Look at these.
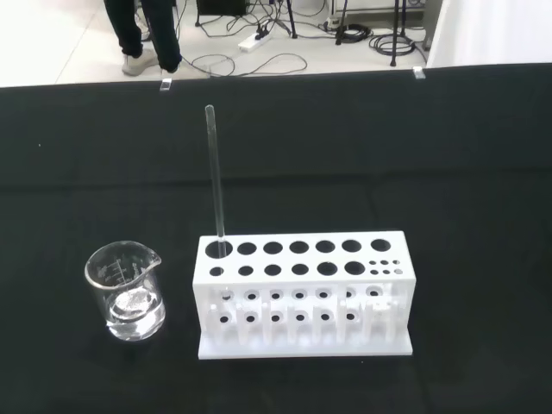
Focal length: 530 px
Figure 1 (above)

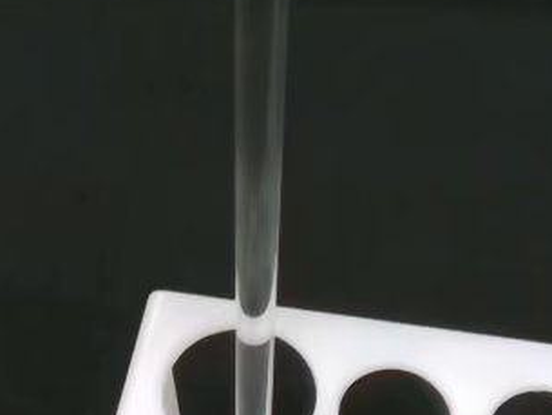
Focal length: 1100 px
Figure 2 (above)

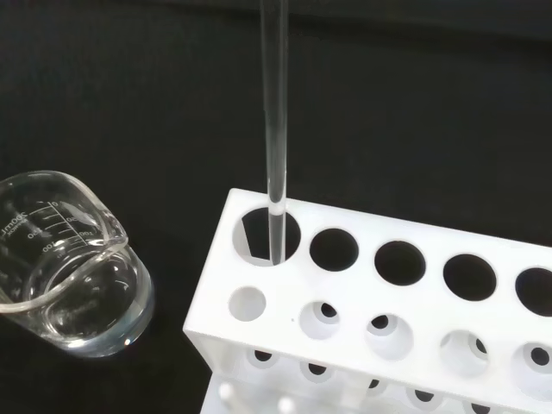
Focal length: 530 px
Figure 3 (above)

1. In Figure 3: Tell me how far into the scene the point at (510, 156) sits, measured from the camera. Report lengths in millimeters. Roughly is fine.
Around 351 millimetres.
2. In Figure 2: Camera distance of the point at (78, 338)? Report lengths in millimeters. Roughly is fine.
I'd estimate 329 millimetres.
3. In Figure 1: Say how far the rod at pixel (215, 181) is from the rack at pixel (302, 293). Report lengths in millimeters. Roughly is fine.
Roughly 155 millimetres in a straight line.
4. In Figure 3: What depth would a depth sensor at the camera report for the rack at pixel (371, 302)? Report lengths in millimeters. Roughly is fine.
The rack at pixel (371, 302) sits about 217 millimetres away.
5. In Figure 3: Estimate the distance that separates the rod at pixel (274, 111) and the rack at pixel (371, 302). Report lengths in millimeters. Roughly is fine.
Roughly 87 millimetres.
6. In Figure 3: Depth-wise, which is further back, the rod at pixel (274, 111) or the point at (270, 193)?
I'd go with the point at (270, 193).
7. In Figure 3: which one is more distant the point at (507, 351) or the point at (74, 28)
Looks like the point at (74, 28).
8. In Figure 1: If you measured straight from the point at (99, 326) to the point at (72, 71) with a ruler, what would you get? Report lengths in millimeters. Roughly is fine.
2400 millimetres
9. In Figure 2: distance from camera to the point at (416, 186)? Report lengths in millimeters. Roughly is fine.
Maybe 362 millimetres.
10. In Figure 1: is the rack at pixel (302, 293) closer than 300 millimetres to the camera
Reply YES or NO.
NO
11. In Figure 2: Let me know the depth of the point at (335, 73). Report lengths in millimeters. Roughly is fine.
Its depth is about 393 millimetres.
